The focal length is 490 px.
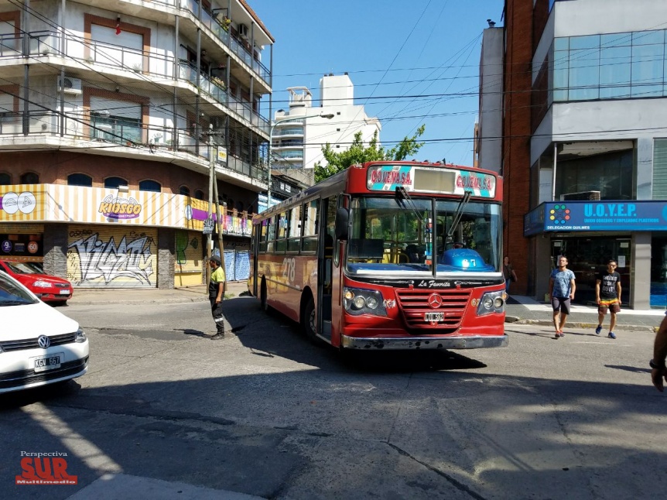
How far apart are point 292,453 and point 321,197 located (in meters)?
4.98

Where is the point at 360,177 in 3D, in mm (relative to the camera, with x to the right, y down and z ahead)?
(382, -1036, 7082)

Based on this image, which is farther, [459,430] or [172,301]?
[172,301]

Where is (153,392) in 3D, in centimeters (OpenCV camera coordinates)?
(-230, 182, 633)

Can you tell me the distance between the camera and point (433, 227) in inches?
285

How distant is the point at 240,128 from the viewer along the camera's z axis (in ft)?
100

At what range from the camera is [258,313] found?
14.6 metres

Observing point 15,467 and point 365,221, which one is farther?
point 365,221

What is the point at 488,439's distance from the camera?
4645mm

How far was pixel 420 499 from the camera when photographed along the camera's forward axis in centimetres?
354

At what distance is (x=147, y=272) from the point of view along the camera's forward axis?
24141 millimetres

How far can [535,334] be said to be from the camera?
1188cm

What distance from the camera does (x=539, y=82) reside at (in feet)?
70.0

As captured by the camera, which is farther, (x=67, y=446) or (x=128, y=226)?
(x=128, y=226)

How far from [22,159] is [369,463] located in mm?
24227

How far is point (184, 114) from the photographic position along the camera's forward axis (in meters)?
25.1

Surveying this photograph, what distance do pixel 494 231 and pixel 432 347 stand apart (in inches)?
82.6

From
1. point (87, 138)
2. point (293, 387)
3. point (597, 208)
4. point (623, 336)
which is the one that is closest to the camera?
point (293, 387)

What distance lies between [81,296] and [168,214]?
5599 mm

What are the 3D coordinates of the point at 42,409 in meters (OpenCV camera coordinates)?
(-3.32, 1.81, 5.64)

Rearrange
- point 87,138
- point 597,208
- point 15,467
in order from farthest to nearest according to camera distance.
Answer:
1. point 87,138
2. point 597,208
3. point 15,467

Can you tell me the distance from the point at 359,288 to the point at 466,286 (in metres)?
1.57

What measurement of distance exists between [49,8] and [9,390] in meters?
22.9
